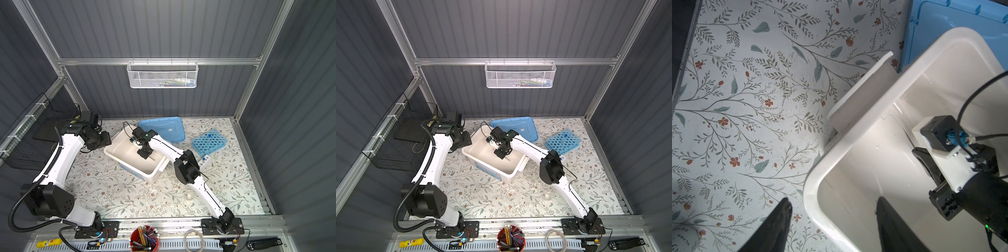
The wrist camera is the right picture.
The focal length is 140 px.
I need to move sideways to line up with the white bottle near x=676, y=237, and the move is 26.7 cm left.
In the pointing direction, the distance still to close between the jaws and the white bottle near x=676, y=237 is 8.0 cm.
